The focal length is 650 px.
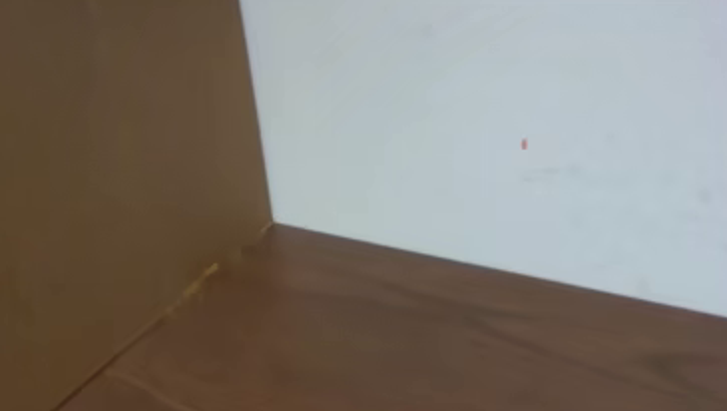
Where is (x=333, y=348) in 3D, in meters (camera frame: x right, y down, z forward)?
(-0.033, 0.154, 0.692)

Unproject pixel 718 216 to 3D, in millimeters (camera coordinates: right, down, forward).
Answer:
(344, 12, 659)

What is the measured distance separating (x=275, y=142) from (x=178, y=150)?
163 mm

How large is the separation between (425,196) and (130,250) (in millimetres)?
355

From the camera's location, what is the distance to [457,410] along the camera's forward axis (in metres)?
0.604

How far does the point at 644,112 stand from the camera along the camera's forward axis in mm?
648

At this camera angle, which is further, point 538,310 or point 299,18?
point 299,18

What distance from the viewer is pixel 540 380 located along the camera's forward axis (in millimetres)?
633

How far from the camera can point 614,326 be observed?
69.6 cm

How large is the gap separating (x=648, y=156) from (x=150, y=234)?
1.750 feet

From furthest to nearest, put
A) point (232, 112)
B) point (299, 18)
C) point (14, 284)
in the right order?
point (232, 112) > point (299, 18) > point (14, 284)

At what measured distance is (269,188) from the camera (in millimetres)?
920

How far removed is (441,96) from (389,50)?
3.05 inches

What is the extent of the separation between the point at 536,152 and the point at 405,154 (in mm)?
156

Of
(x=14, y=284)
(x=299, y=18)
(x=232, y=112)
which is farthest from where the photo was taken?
(x=232, y=112)

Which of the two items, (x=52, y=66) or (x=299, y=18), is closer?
(x=52, y=66)

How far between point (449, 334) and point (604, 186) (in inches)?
8.80

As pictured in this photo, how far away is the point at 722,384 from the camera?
0.616m

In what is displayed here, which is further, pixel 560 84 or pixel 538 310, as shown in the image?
pixel 538 310

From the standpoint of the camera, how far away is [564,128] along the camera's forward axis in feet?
2.262

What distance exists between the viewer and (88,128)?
24.75 inches

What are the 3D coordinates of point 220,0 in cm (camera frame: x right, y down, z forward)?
(-17.3, -24.4, 77.5)

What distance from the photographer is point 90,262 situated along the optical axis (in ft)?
2.141
